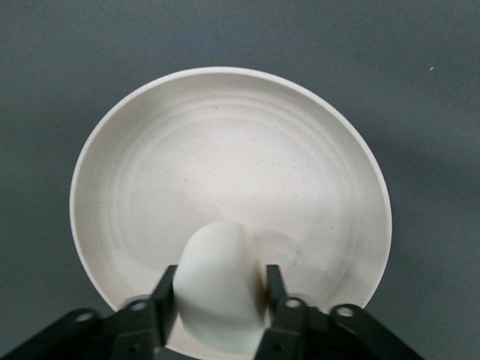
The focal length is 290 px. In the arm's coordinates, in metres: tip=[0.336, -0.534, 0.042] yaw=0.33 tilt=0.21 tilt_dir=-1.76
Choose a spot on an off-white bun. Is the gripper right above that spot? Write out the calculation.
Off-white bun: pixel (219, 282)
Where the gripper would land: (224, 293)
Offset right in the picture ≈ 0.002 m
Offset up in the picture ≈ 0.021 m
Picture right, in the arm's axes = (cos(yaw), sin(yaw)) = (cos(0.33), sin(0.33)) = (0.946, 0.324)
Picture up, in the arm's axes = (-sin(yaw), cos(yaw)) = (-0.324, 0.946)
Move = offset right · picture right + offset up · picture up = 0.002 · (0.946, 0.324) + 0.021 · (-0.324, 0.946) = (-0.005, 0.021) m
Target = tip + move = (0.336, -0.534) + (-0.005, 0.021) = (0.331, -0.513) m
Length of the move = √((-0.005)² + 0.021²) = 0.022 m
Lined up (within 0.02 m)? 0.022 ≥ 0.02, so no
